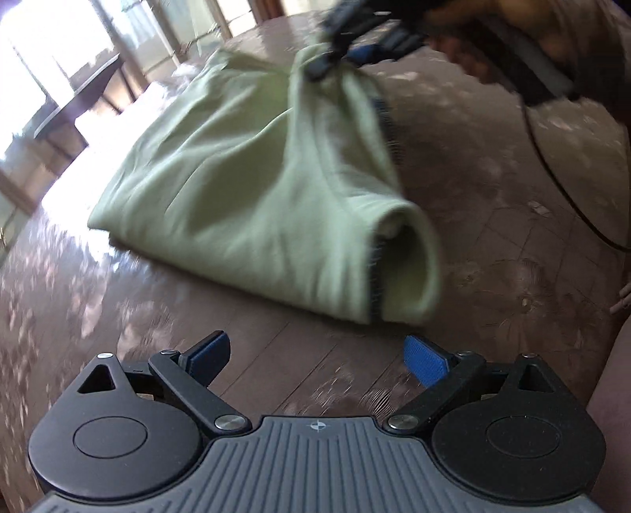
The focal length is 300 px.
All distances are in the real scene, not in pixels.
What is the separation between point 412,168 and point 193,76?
512 millimetres

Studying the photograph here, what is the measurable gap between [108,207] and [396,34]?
0.344 m

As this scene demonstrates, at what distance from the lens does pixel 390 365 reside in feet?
0.544

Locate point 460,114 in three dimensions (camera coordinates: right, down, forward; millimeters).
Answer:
(148, -159, 252)

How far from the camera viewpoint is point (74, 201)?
37.0 centimetres

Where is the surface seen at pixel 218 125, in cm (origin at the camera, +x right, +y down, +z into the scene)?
(-10.0, -14.4, 26.3)

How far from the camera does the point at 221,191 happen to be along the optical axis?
0.716 ft

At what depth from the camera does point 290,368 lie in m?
0.177

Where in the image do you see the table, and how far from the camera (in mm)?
(493, 245), 184 mm

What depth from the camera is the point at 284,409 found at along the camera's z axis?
0.545 feet

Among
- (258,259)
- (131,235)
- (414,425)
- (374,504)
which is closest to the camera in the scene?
(374,504)

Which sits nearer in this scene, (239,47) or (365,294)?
(365,294)

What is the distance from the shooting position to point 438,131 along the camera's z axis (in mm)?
245

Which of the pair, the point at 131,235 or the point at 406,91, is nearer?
the point at 131,235

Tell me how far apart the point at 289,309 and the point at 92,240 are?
293mm

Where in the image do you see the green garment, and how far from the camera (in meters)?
(252, 190), 0.217 meters

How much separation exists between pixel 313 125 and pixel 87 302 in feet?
0.947

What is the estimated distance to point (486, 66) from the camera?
0.507 feet

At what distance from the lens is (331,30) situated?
17.4cm
